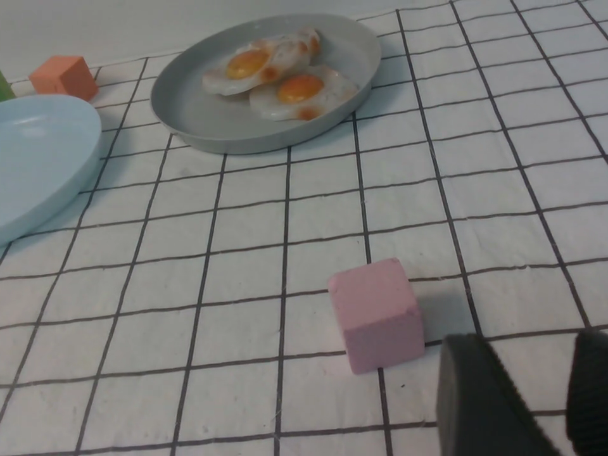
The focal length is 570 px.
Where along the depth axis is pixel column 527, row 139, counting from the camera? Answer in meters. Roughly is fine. Estimated at 0.37 meters.
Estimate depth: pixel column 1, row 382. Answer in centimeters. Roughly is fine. It's about 30 centimeters away.
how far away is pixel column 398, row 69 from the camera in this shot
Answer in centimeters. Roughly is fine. Close to 46 centimeters.
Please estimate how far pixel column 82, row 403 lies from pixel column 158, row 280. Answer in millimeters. They're about 81 millimeters apart.
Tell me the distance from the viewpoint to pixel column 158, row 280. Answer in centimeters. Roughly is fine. Around 34 centimeters.
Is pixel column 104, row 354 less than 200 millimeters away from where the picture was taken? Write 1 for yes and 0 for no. 0
